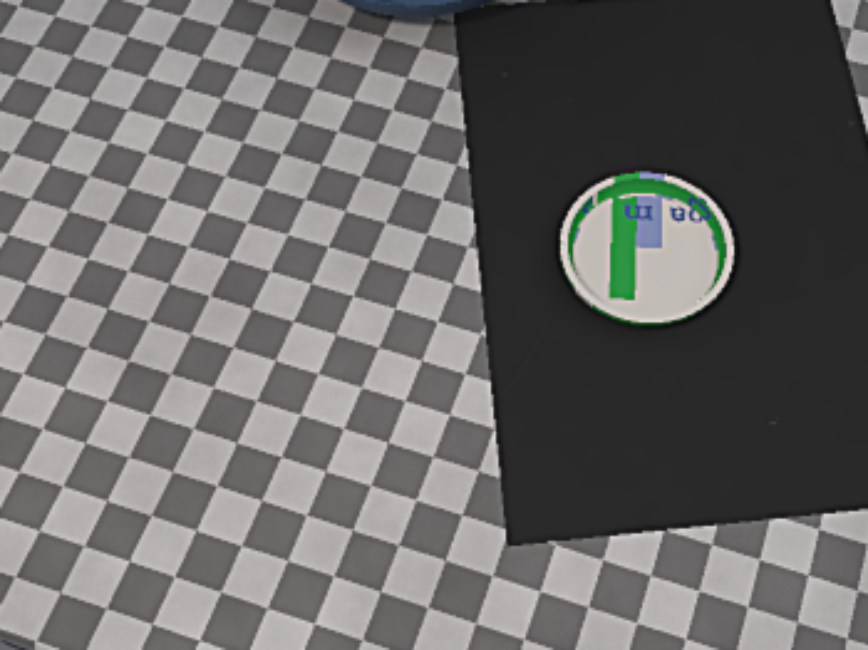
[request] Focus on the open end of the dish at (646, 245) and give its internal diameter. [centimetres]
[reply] 8.6
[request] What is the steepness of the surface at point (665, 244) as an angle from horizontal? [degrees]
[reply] 0
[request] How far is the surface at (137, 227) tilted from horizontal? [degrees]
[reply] 0
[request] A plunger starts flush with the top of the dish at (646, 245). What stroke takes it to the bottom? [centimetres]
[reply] 1.1
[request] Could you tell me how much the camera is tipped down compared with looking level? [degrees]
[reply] 63
